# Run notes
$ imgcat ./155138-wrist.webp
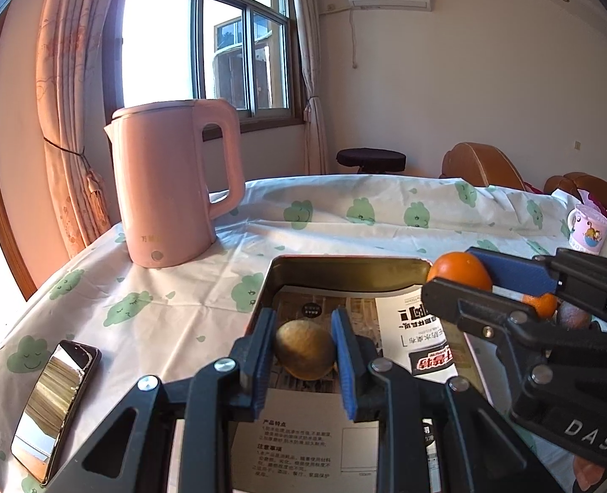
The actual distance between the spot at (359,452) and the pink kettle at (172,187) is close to 32.7 centimetres.
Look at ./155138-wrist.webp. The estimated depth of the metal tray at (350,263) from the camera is 23.7 centimetres.
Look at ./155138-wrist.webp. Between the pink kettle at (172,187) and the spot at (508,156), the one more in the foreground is the pink kettle at (172,187).
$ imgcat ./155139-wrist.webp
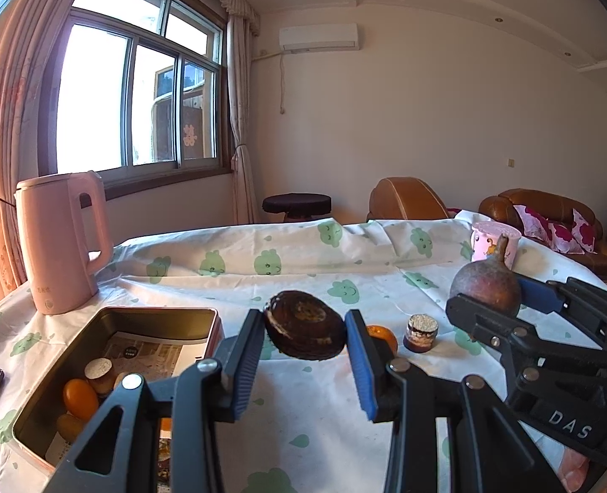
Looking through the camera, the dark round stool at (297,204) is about 204.2 centimetres away.
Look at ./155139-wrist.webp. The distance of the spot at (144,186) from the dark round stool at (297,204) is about 116.8 centimetres.
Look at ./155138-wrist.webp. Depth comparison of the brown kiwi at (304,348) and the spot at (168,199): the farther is the spot at (168,199).
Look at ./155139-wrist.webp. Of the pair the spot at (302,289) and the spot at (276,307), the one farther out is the spot at (302,289).
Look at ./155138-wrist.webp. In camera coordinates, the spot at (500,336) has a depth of 6.7 centimetres.
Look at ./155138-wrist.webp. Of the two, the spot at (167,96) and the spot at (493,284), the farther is the spot at (167,96).
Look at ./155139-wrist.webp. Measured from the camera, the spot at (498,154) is 201.7 centimetres away.
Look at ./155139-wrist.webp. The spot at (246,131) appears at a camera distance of 220.8 centimetres.
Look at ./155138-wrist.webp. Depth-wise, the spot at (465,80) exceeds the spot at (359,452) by 154.3 centimetres.
